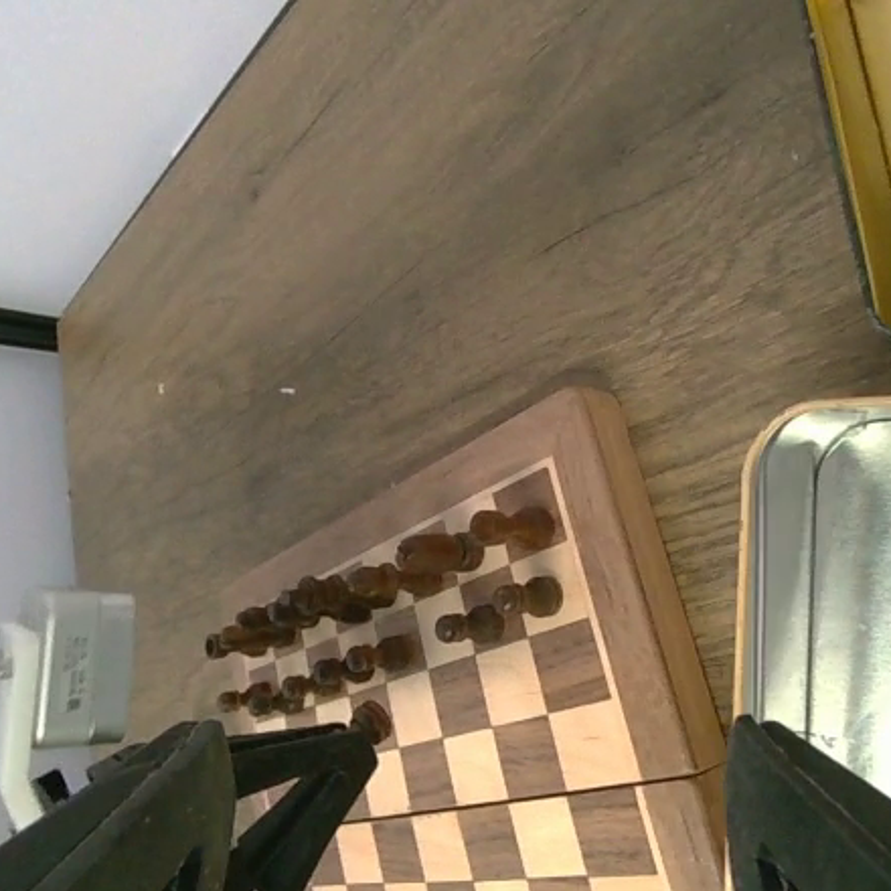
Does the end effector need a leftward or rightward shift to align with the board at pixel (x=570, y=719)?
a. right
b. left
a. right
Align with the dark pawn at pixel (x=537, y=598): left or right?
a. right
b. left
a. right
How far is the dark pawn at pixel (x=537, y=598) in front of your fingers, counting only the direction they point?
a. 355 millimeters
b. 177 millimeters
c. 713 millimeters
b. 177 millimeters
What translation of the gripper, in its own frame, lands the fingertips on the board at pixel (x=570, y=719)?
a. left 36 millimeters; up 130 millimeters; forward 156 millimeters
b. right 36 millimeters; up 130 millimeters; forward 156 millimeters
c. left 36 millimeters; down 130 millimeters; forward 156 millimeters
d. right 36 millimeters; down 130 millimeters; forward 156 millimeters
d. right 36 millimeters; down 130 millimeters; forward 156 millimeters
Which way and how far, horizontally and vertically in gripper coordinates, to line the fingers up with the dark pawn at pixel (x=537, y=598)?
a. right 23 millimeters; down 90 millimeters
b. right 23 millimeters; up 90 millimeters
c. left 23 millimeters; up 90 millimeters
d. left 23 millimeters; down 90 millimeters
a. right 23 millimeters; down 90 millimeters
